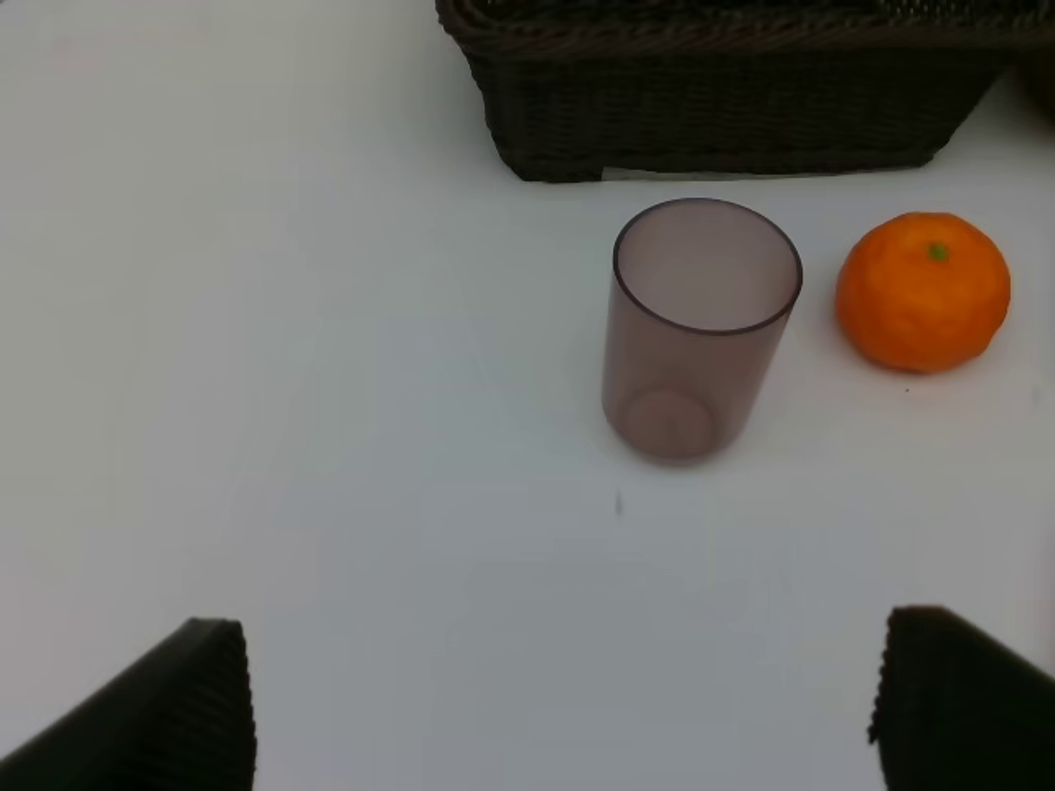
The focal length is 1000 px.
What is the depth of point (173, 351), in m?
0.47
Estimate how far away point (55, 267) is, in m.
0.50
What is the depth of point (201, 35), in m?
0.60
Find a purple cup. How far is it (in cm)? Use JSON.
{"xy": [694, 330], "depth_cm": 35.3}
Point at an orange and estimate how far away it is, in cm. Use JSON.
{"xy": [925, 290], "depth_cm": 43.1}
